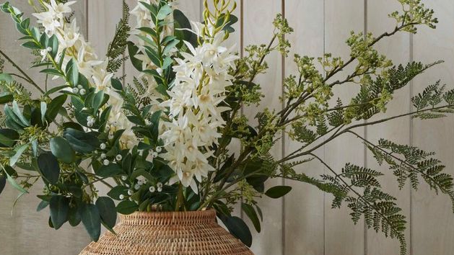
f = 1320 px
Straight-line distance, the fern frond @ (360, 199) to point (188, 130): 30 cm.
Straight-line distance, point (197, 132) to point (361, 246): 42 cm.
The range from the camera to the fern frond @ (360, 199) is 208 cm.
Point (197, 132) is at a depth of 197 cm.
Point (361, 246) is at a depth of 225 cm.
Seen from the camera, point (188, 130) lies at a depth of 197 cm.
